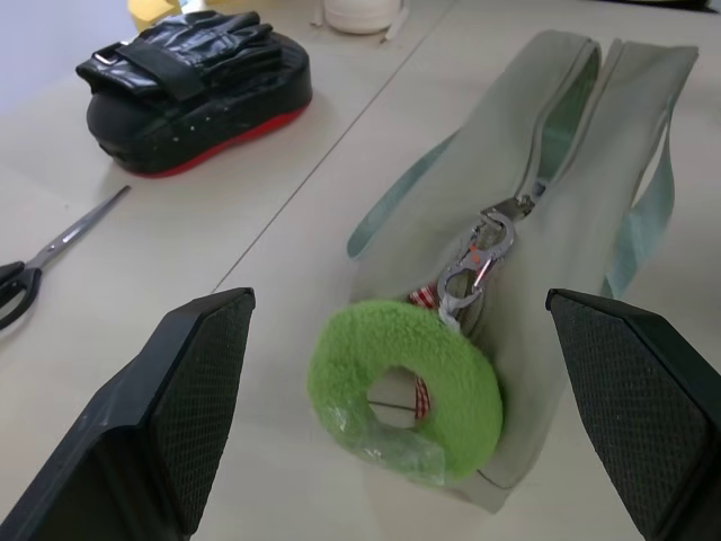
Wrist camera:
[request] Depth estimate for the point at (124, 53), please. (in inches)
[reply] It's about 16 in away.
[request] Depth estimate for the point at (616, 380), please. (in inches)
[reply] It's about 3 in away.
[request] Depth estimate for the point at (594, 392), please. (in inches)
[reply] It's about 3 in away.
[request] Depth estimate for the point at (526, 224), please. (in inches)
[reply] It's about 6 in away.
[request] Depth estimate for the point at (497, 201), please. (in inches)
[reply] It's about 7 in away.
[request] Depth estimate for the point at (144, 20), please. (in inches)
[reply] It's about 22 in away.
